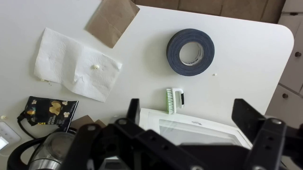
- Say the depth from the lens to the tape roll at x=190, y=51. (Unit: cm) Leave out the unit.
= 60.7
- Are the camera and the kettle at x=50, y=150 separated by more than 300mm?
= Yes
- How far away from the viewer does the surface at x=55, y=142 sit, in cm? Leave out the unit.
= 64.8
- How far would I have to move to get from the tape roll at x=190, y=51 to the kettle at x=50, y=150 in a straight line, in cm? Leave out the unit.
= 59.8
